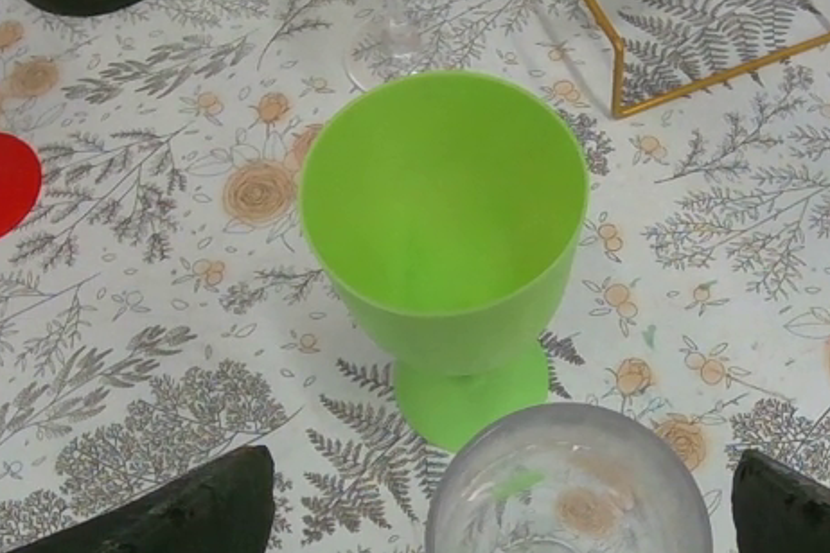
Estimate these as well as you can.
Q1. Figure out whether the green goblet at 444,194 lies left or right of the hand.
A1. I'd say left.

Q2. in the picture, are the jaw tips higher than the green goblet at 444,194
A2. No.

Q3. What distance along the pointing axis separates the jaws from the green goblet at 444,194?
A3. Estimated 144 mm.

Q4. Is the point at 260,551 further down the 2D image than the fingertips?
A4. Yes.

